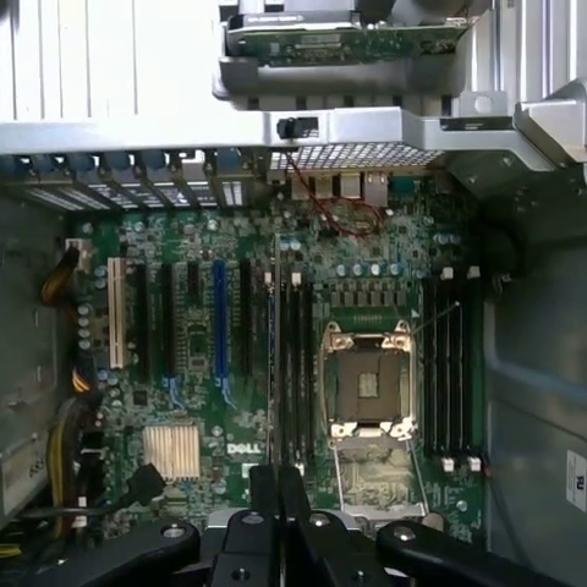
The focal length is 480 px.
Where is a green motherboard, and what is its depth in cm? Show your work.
Pixel: (219, 379)
Edge pixels: (98, 381), (477, 356)
Size in pixels = √((477 − 98)² + (381 − 356)²) = 380 px
Physical size ≈ 30.3 cm
Depth = focal length × physical size ÷ size in pixels = 480 × 30.3 ÷ 380 = 38.3 cm
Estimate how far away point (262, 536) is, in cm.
9.3
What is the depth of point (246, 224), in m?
0.384
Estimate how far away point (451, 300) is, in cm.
37.7
